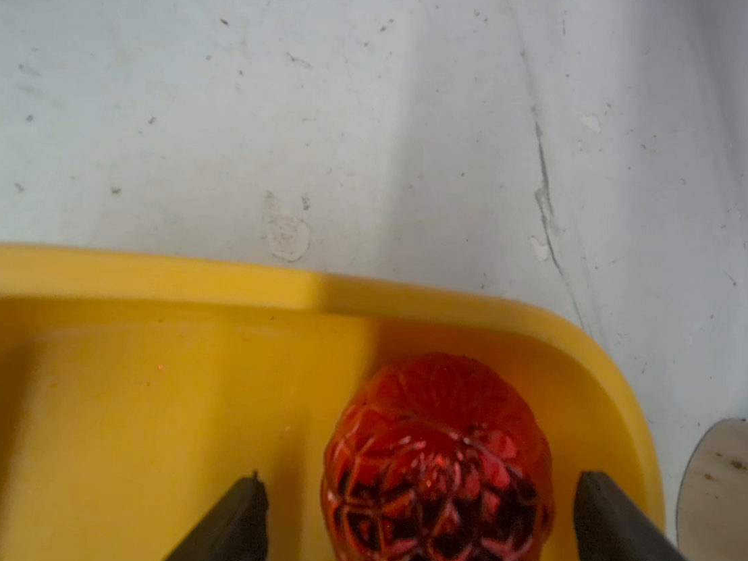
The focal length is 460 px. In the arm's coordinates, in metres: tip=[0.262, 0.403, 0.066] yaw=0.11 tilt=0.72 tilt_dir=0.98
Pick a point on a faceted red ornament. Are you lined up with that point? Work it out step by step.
Faceted red ornament: at (436, 492)
Where the gripper would land if it went straight down: (417, 501)
Error right in the picture ≈ 0.003 m
Error up in the picture ≈ 0.002 m
Picture right, in the arm's axes = (cos(yaw), sin(yaw)) = (cos(0.11), sin(0.11)) = (0.994, 0.110)
Picture up, in the arm's axes = (-sin(yaw), cos(yaw)) = (-0.110, 0.994)
Move = error right · picture right + error up · picture up = 0.003 · (0.994, 0.110) + 0.002 · (-0.110, 0.994) = (0.003, 0.002) m
New position = tip + move = (0.262, 0.403) + (0.003, 0.002) = (0.265, 0.405) m
Length of the move = √(0.003² + 0.002²) = 0.004 m
Lined up (within 0.02 m)? 0.004 < 0.02, so yes
